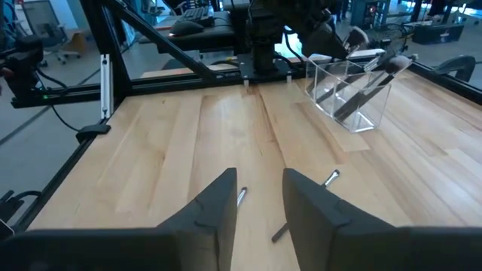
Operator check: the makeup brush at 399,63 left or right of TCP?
right
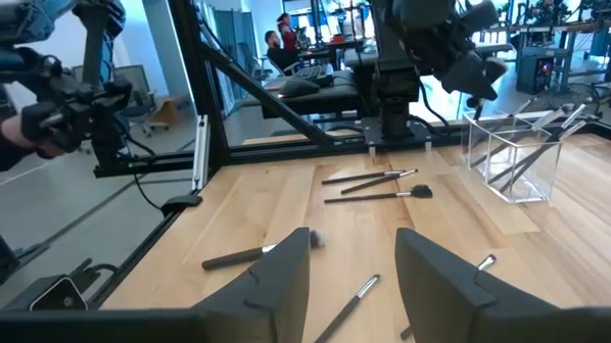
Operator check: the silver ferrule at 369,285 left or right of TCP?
right
